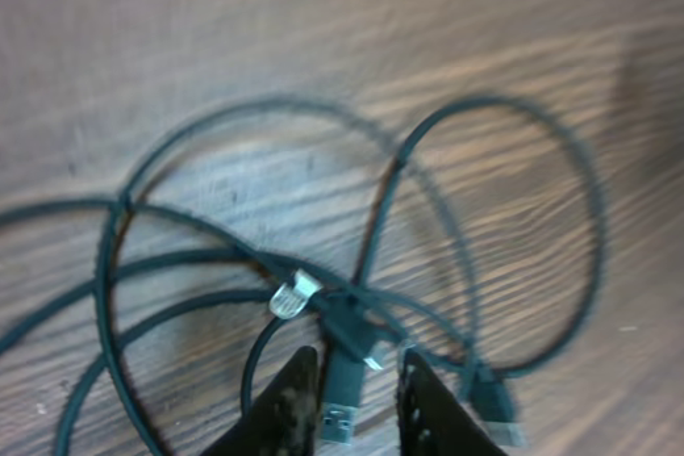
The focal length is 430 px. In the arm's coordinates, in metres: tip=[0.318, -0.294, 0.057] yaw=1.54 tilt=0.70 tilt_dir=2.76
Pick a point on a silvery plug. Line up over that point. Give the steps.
Silvery plug: at (292, 298)
Going straight down, the gripper lands at: (312, 345)
Offset right in the picture ≈ -0.011 m
Offset up in the picture ≈ 0.017 m
Picture right, in the arm's axes = (cos(yaw), sin(yaw)) = (cos(1.54), sin(1.54)) = (0.031, 1.000)
Picture up, in the arm's axes = (-sin(yaw), cos(yaw)) = (-1.000, 0.031)
Move = offset right × picture right + offset up × picture up = -0.011 × (0.031, 1.000) + 0.017 × (-1.000, 0.031) = (-0.017, -0.010) m
Goal = tip + move = (0.318, -0.294) + (-0.017, -0.010) = (0.301, -0.304) m
Distance to move = √((-0.017)² + (-0.010)²) = 0.01972 m
Lined up already (within 0.02 m)? 0.01972 < 0.02, so yes
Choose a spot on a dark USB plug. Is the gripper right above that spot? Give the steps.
Dark USB plug: at (336, 406)
Going straight down, the gripper lands at: (312, 345)
Offset right in the picture ≈ 0.007 m
Offset up in the picture ≈ -0.019 m
Picture right, in the arm's axes = (cos(yaw), sin(yaw)) = (cos(1.54), sin(1.54)) = (0.031, 1.000)
Picture up, in the arm's axes = (-sin(yaw), cos(yaw)) = (-1.000, 0.031)
Move = offset right × picture right + offset up × picture up = 0.007 × (0.031, 1.000) + (-0.019) × (-1.000, 0.031) = (0.019, 0.006) m
Goal = tip + move = (0.318, -0.294) + (0.019, 0.006) = (0.337, -0.288) m
Distance to move = √(0.019² + 0.006²) = 0.01992 m
Lined up (within 0.02 m)? 0.01992 < 0.02, so yes
